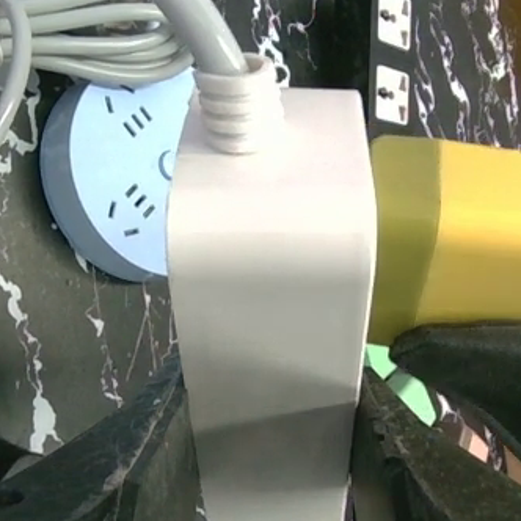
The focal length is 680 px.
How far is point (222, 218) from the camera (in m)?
0.104
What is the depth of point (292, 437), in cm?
12.9
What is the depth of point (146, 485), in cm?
8.6
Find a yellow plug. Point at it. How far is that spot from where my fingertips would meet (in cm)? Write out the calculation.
Where the fingertips would meet: at (275, 370), depth ≈ 14.9 cm
Yellow plug: at (495, 215), depth ≈ 12.6 cm
Ahead = object depth - fingertip depth = 12.6 - 14.9 = -2.3 cm
Right of the fingertips ≈ 4.1 cm
Down from the fingertips ≈ -3.1 cm
Total distance = √(ahead² + right² + down²) = √((-2.3)² + 4.1² + (-3.1)²) = 5.6 cm
